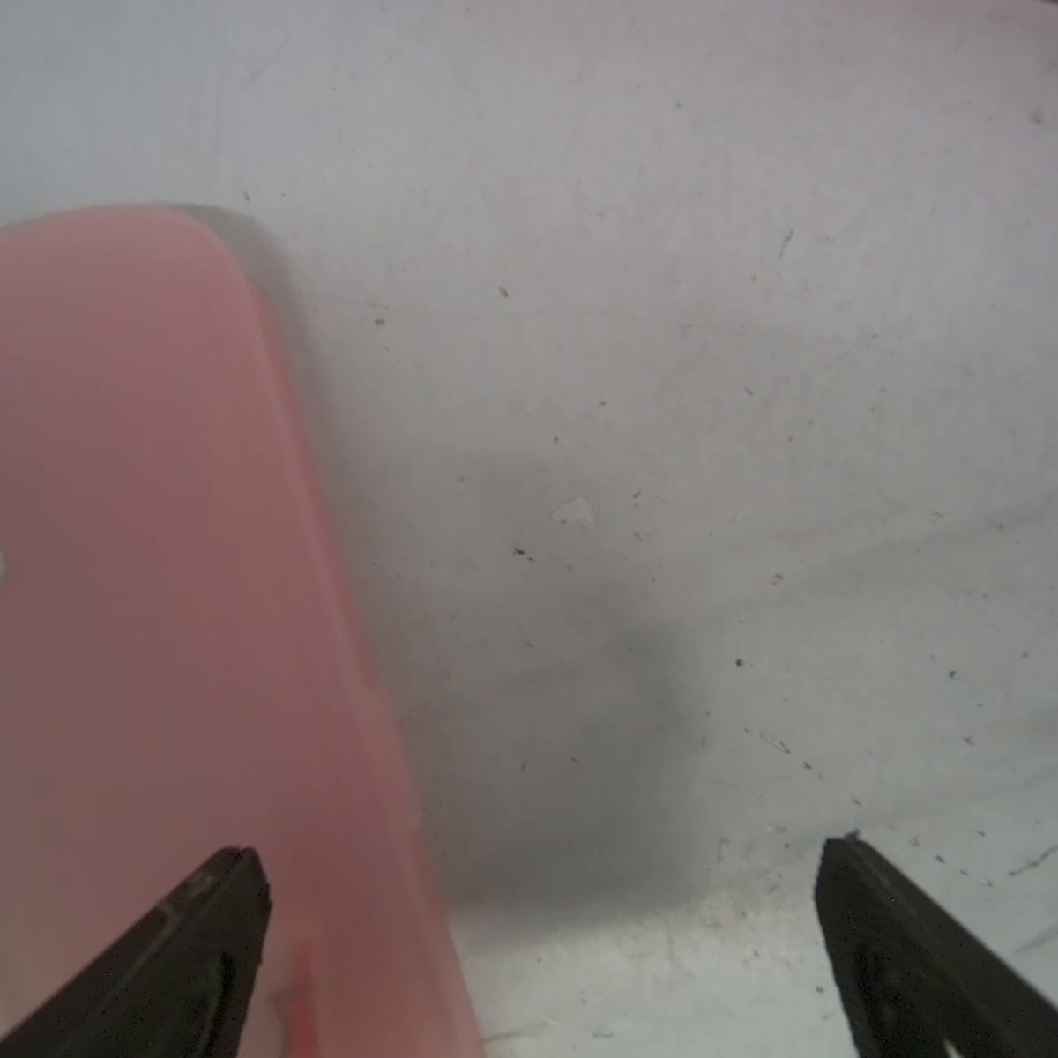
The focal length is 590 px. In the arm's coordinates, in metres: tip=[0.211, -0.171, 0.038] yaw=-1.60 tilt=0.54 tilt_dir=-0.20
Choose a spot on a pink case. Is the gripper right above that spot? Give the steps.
Pink case: pixel (151, 711)
Spot straight below the gripper: (508, 804)
Error right in the picture ≈ -0.069 m
Error up in the picture ≈ 0.020 m
Picture right, in the arm's axes = (cos(yaw), sin(yaw)) = (cos(-1.60), sin(-1.60)) = (-0.029, -1.000)
Picture up, in the arm's axes = (-sin(yaw), cos(yaw)) = (1.000, -0.029)
Move = error right * picture right + error up * picture up = -0.069 * (-0.029, -1.000) + 0.020 * (1.000, -0.029) = (0.022, 0.068) m
Target = tip + move = (0.211, -0.171) + (0.022, 0.068) = (0.233, -0.103) m
Length of the move = sqrt(0.022^2 + 0.068^2) = 0.071 m
Lined up (within 0.02 m)? 0.071 >= 0.02, so no
